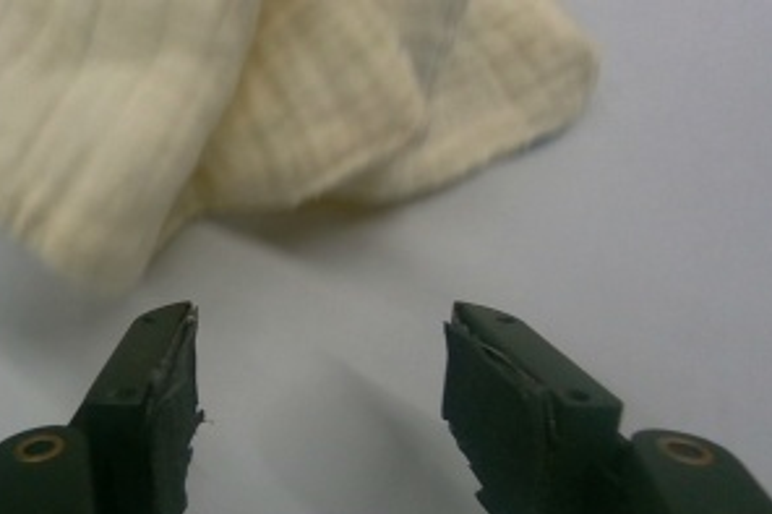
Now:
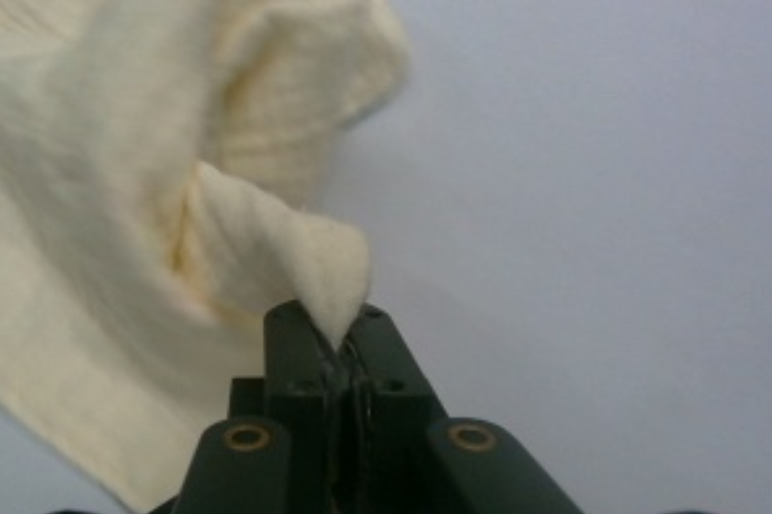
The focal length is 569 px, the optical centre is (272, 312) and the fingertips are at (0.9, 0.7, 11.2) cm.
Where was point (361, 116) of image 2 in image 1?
[534, 143]
